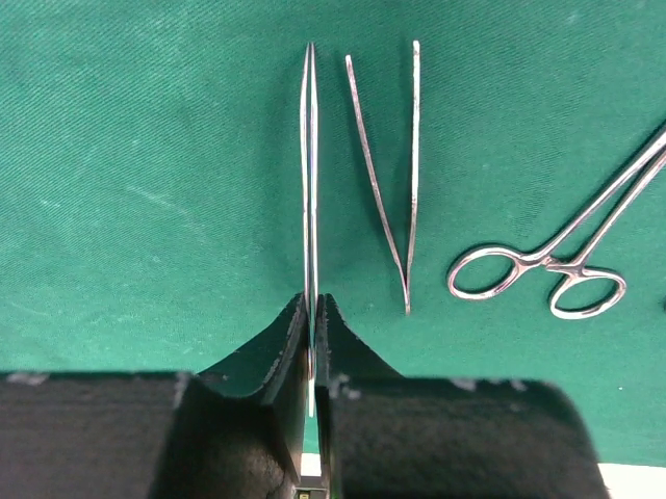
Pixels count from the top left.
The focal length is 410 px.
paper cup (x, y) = no paper cup visible
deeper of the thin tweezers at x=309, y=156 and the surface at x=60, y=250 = the surface at x=60, y=250
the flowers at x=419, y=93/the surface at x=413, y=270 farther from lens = not in frame
